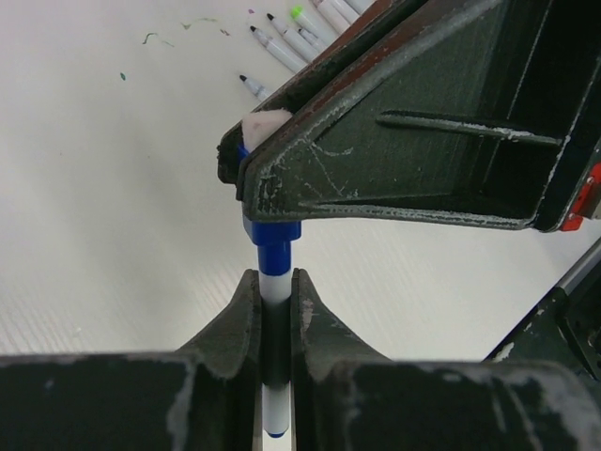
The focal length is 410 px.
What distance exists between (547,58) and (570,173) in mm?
29

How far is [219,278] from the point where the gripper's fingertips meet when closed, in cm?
9.7

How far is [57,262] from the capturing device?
204 millimetres

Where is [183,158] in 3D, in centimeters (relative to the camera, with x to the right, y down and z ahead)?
(-7.0, -4.0, 23.8)

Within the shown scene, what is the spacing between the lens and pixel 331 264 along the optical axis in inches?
10.55

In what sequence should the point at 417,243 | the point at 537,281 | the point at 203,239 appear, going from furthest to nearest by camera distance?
the point at 537,281, the point at 417,243, the point at 203,239

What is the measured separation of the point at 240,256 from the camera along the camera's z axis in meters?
0.244

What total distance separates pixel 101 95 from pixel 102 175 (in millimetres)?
47

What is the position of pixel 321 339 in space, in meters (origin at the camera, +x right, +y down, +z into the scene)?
(0.004, 0.024, 0.084)

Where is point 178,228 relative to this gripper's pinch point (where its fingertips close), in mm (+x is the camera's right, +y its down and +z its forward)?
(-62, -17, 82)

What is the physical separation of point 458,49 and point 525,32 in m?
0.021

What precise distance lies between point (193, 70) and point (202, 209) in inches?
3.46

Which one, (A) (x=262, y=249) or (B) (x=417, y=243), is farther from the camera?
(B) (x=417, y=243)

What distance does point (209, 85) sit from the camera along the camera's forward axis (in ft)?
0.826

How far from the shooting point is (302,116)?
3.47 inches

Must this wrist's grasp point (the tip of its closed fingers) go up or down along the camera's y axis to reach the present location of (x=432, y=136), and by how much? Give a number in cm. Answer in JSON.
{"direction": "up", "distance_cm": 4.1}

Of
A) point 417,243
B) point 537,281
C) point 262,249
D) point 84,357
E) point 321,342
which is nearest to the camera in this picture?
point 84,357

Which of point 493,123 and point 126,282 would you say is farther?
point 126,282

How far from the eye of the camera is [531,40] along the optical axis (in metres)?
0.103

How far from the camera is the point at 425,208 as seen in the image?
0.349 ft

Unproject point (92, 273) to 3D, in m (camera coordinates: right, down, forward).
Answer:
(-0.110, 0.026, 0.210)

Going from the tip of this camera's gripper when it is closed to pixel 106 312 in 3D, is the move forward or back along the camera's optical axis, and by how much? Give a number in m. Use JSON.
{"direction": "forward", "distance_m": 0.061}

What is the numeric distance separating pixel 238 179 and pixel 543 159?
0.078m

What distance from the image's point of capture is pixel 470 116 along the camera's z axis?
0.348 ft

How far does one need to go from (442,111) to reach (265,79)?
7.45 inches

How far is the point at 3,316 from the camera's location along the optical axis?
0.191m

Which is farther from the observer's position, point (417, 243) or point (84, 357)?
point (417, 243)
